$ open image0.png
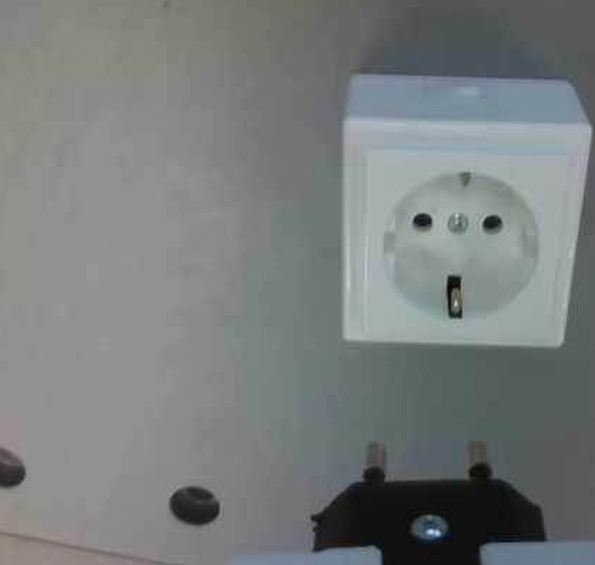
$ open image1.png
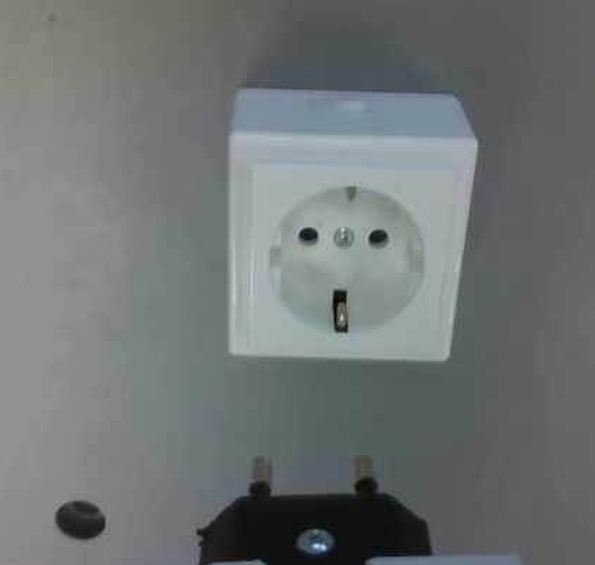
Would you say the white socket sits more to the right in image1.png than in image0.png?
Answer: no
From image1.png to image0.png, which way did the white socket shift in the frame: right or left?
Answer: right
